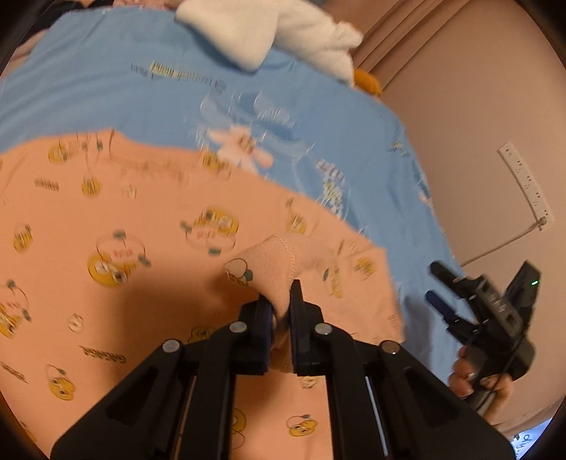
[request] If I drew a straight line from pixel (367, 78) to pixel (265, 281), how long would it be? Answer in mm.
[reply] Straight line: 831 mm.
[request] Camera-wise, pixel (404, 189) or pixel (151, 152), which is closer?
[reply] Pretty sure it's pixel (151, 152).
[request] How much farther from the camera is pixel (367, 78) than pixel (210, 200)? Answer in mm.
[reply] Depth difference is 421 mm.
